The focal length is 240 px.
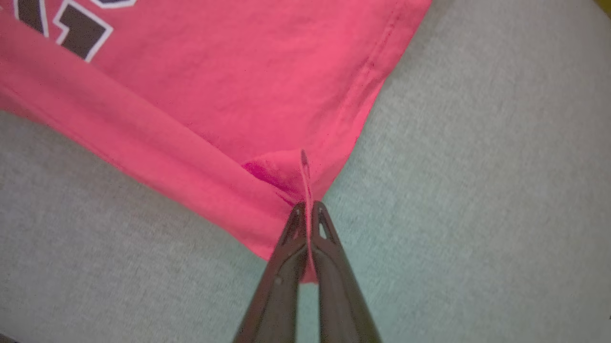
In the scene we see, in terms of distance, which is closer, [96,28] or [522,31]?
[96,28]

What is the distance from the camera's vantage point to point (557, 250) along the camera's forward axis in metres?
0.170

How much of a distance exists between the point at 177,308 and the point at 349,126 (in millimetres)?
143

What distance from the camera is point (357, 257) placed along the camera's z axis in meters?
0.142

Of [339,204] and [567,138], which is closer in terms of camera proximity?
[339,204]

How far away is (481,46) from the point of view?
160 mm

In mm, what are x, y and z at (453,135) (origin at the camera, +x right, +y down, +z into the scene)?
(97, -37, 153)

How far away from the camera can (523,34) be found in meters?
0.171

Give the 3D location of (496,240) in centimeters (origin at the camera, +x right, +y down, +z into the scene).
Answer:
(13.1, 3.4, 15.8)

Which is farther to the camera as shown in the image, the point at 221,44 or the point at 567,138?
the point at 567,138

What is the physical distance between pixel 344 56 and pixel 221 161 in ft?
0.293

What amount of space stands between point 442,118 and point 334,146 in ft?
0.258

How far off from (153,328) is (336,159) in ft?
0.466

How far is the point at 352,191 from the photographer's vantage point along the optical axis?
5.53 inches

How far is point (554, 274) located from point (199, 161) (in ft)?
0.856

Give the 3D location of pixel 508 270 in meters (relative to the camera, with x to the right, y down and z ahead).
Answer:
(0.142, 0.056, 0.161)

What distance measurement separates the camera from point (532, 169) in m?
0.165

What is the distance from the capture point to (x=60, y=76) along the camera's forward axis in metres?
0.106

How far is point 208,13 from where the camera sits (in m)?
0.124

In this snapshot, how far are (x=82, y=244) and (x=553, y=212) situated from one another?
0.312 metres

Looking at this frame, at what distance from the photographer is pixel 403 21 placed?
132 mm
